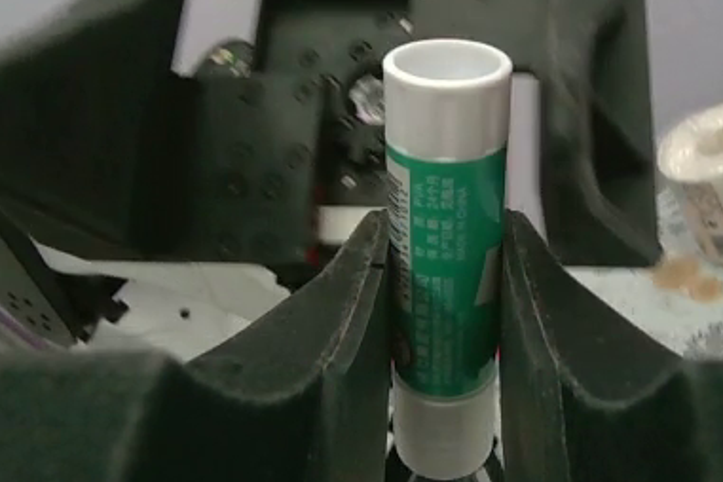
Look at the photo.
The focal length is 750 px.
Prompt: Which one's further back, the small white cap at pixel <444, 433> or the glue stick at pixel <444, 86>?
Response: the small white cap

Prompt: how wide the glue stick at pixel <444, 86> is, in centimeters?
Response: 1.7 centimeters

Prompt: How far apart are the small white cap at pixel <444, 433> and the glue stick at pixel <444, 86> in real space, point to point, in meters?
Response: 0.065 meters

